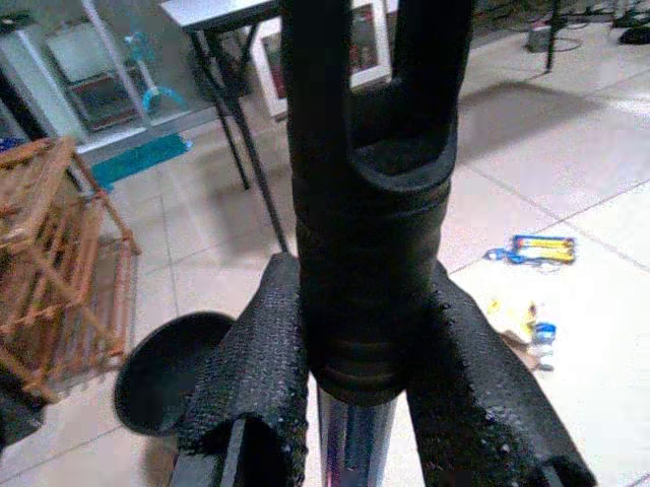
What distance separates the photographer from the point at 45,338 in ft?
3.493

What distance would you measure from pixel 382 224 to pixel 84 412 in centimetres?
119.2

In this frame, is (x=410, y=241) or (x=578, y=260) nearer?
(x=410, y=241)

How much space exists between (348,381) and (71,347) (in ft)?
4.336

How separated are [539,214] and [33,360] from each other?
4.667ft

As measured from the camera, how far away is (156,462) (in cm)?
86.9

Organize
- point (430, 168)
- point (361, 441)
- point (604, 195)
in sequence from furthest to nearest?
point (604, 195) → point (361, 441) → point (430, 168)

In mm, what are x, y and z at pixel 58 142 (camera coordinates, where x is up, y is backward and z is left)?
(271, -1179, 767)

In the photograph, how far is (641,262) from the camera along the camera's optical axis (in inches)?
39.58

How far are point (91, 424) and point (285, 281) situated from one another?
1126mm

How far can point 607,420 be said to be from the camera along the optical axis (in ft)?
2.461

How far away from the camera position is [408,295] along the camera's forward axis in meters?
0.067

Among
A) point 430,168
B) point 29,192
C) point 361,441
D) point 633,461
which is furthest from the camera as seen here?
point 29,192

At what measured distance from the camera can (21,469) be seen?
3.010 ft

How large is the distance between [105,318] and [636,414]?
4.301ft

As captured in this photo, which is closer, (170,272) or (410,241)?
(410,241)

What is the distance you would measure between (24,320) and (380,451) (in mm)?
1049

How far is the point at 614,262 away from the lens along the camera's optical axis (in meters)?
1.021

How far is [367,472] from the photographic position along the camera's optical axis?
112 millimetres

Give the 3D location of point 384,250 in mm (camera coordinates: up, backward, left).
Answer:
(-2, -60, -9)

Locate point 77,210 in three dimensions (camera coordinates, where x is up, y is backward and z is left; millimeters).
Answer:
(82, -1285, 776)

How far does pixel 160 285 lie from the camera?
1.298 m

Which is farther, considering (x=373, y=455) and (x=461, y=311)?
(x=373, y=455)
